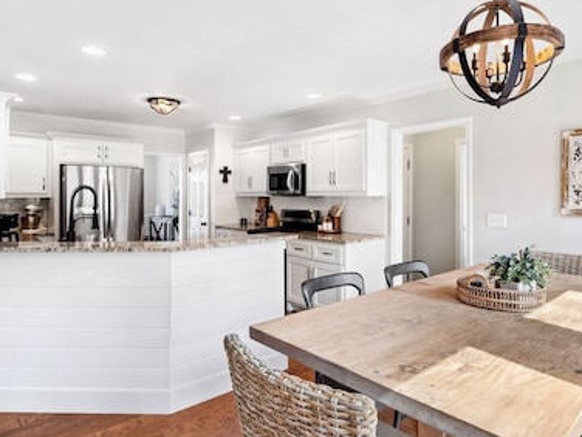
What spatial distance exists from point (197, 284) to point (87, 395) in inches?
36.8

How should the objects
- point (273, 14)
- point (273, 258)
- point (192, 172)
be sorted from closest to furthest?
1. point (273, 14)
2. point (273, 258)
3. point (192, 172)

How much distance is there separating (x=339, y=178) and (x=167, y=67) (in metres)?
2.03

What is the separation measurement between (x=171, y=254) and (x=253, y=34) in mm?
1554

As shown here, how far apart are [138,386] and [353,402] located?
2357 mm

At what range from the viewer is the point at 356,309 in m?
1.77

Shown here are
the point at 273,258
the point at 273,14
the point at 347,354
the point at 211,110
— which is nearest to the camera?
the point at 347,354

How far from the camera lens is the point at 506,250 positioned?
3.22 m

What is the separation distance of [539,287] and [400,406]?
1070 mm

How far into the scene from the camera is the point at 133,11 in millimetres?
2544

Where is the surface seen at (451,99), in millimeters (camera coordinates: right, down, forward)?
(1509, -1107, 3657)

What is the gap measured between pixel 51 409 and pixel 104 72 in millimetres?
2629

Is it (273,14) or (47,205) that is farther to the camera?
(47,205)

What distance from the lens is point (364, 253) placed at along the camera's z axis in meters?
4.33

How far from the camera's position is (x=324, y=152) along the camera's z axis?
478cm

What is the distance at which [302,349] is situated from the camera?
4.40ft

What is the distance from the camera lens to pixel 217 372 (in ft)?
9.64

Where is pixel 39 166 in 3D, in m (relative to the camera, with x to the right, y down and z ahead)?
(-3.03, -0.64, 5.47)

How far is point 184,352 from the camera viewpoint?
110 inches

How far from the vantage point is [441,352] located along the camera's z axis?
1237 millimetres

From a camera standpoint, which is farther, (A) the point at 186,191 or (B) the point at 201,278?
(A) the point at 186,191

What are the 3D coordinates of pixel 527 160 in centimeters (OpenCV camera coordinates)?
(190, -46, 307)

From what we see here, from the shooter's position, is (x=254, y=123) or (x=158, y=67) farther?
(x=254, y=123)
